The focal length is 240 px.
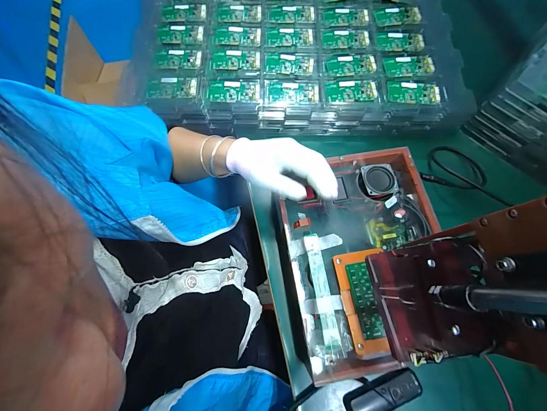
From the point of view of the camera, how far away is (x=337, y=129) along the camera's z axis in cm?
49.1

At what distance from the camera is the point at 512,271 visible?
0.190 meters

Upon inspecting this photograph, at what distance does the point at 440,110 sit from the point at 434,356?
0.419 metres

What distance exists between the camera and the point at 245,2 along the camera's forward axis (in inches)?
21.01

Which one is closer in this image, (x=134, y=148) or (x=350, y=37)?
(x=134, y=148)

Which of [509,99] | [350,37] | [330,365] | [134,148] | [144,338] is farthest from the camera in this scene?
[350,37]

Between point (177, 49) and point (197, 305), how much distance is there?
1.642 ft

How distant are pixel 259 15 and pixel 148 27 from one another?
23.6 cm

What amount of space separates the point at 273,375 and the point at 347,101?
586mm

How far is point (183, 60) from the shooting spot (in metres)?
0.476

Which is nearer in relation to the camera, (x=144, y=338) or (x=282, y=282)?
(x=144, y=338)

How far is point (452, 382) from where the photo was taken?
37.7 cm

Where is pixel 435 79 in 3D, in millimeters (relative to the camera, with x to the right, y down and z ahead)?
(317, -245, 465)

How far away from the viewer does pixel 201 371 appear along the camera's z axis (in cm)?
22.4

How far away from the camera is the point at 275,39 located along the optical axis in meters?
0.504

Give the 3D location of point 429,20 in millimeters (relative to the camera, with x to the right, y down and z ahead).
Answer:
(334, -396, 510)

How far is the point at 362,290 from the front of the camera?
0.322 metres

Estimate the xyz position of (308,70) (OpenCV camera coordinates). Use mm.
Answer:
(70, -269, 477)

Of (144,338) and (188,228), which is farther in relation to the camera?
(188,228)

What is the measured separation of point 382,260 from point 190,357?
0.262m

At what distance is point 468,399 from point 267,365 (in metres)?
0.350

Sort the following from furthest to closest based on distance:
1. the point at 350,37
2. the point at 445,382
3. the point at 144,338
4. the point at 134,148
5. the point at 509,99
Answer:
the point at 350,37
the point at 509,99
the point at 445,382
the point at 134,148
the point at 144,338

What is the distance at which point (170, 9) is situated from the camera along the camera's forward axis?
0.521 meters
